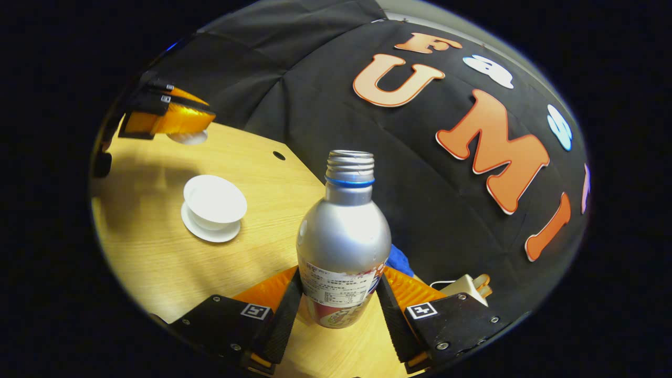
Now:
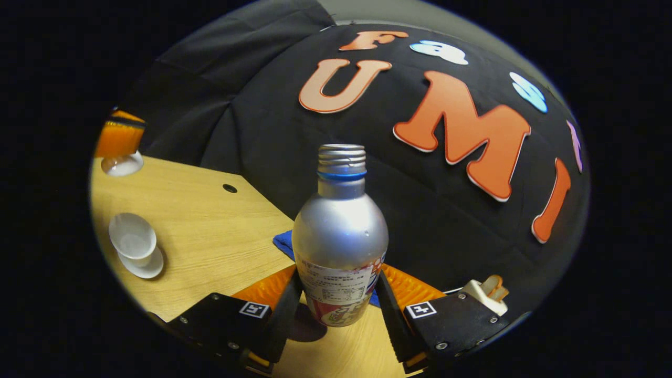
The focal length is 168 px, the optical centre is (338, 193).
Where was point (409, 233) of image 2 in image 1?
[429, 222]
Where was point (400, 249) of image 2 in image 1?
[419, 233]
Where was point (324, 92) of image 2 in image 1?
[379, 86]
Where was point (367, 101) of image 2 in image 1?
[418, 103]
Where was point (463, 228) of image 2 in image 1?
[471, 226]
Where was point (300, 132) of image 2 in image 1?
[351, 117]
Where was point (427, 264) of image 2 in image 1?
[436, 249]
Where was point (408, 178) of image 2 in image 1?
[439, 178]
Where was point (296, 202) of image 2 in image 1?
hidden
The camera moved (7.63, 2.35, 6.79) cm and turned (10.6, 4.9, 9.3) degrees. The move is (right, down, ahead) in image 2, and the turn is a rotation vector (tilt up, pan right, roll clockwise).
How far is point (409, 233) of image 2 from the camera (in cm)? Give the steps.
Same point in image 1: (429, 222)
Lens distortion: too large to triangulate
Estimated depth ≈ 35.0 cm
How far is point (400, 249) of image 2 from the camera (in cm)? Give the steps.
Same point in image 1: (419, 233)
Lens distortion: too large to triangulate
Estimated depth ≈ 36.2 cm
